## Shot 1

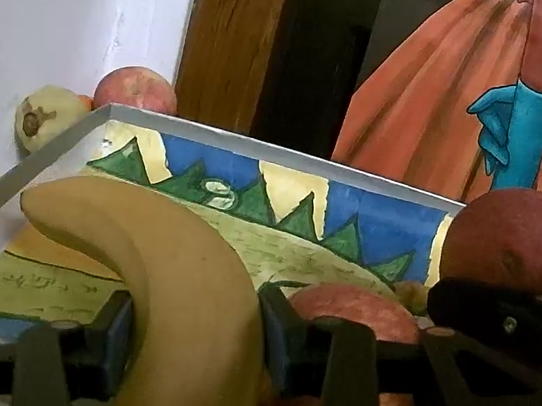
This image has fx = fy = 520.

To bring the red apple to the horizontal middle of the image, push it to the right.
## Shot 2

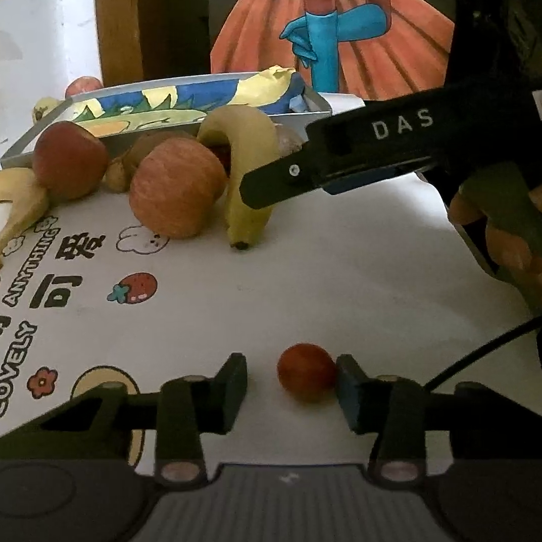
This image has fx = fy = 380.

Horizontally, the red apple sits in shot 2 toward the left.
